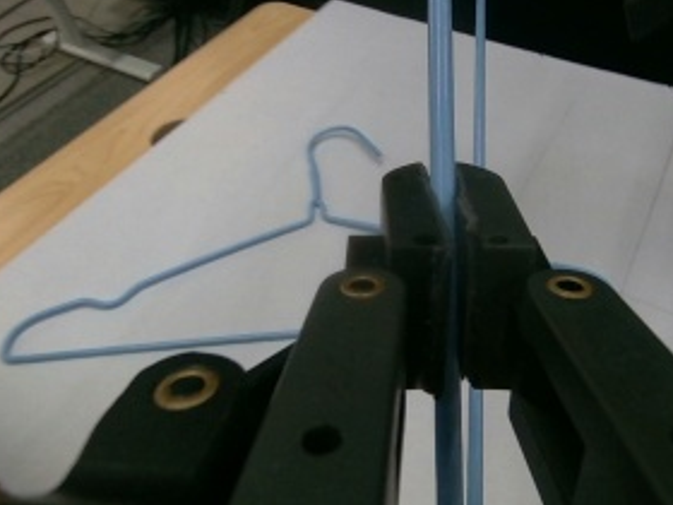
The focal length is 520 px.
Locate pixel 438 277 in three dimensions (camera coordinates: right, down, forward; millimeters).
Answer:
(17, 4, 86)

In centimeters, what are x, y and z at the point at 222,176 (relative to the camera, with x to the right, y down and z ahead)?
(-9.1, -6.2, 43.8)

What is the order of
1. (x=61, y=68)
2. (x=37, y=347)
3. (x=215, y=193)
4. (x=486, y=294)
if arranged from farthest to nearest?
1. (x=61, y=68)
2. (x=215, y=193)
3. (x=37, y=347)
4. (x=486, y=294)

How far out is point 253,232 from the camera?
397 mm

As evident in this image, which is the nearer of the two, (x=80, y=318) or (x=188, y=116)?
(x=80, y=318)

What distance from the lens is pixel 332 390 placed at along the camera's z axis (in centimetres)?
6.0

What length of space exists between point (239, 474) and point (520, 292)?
0.161 ft

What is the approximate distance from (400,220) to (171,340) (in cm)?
28.4

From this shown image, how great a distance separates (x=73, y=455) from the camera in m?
0.308

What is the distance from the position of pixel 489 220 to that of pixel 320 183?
0.336 metres

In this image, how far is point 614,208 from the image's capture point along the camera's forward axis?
14.50 inches

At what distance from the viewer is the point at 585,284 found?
76mm

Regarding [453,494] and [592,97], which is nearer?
[453,494]

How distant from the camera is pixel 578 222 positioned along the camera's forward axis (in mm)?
365

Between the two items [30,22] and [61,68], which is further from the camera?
[30,22]

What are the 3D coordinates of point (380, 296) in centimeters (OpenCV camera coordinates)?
(0.7, 0.7, 7.7)

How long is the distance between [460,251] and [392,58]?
0.468 m

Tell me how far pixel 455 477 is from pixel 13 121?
1928 mm

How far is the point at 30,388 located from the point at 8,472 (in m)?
0.050

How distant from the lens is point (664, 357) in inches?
2.35

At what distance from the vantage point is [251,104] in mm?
496

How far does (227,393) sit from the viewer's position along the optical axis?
0.211ft

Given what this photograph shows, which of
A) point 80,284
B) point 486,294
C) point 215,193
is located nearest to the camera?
point 486,294
